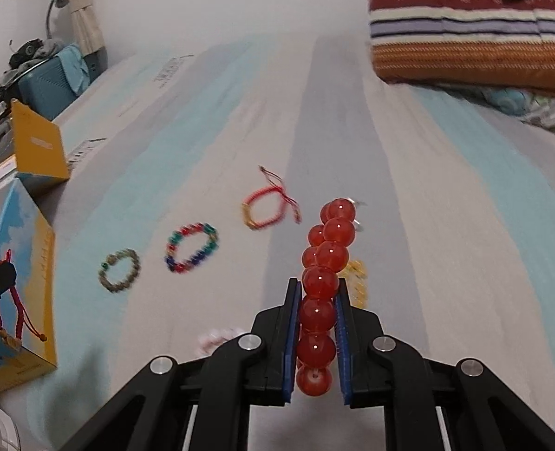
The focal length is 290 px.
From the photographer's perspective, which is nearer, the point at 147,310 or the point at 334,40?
the point at 147,310

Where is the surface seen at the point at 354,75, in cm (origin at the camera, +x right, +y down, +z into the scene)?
(20.1, -41.5, 69.4)

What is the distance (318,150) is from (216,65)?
66.1 cm

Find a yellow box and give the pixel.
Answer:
[37, 147]

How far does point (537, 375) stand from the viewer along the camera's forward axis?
152 millimetres

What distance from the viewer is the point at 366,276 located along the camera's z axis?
26.4cm

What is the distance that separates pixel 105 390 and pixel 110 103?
2.962 feet

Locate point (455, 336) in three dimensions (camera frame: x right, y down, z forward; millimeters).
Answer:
(154, 102, 205)

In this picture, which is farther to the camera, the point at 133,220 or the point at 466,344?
the point at 133,220

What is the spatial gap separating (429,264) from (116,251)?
36.4cm

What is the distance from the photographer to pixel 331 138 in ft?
1.51

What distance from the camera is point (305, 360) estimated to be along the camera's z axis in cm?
9.5

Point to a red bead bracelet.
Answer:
(326, 268)

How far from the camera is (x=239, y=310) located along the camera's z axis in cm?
25.6

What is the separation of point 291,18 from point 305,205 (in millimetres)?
999

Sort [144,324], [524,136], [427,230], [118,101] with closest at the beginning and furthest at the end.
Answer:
1. [144,324]
2. [427,230]
3. [524,136]
4. [118,101]

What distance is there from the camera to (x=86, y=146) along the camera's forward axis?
58.6cm

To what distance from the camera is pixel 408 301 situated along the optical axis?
23.9cm

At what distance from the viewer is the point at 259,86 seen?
68.5 cm
